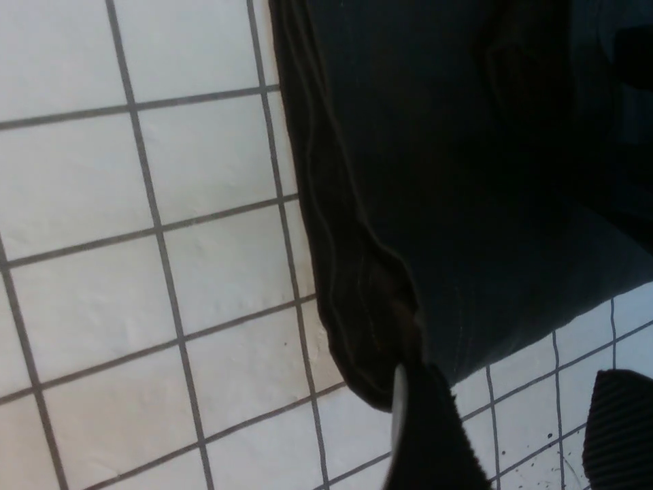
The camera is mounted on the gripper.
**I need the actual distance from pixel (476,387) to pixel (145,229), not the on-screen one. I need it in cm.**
17.5cm

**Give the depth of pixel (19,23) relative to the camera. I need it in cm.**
16.7cm

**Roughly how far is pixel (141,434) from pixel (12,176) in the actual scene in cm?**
9.3cm

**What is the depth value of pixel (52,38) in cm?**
17.2cm

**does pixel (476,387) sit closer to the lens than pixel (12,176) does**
no

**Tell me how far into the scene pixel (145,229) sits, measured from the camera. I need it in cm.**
19.3cm

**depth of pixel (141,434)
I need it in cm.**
20.3cm

